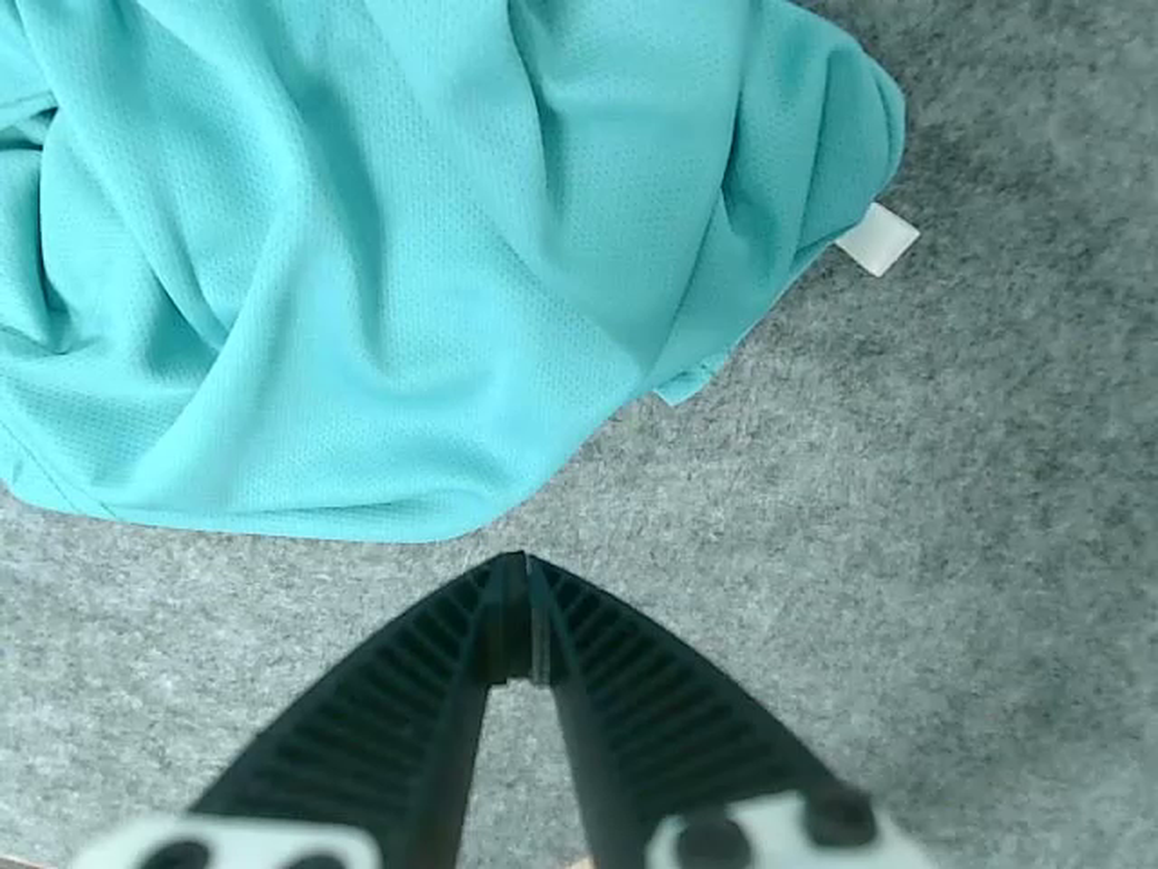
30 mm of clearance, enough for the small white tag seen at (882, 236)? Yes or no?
yes
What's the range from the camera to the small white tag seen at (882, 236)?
174 mm
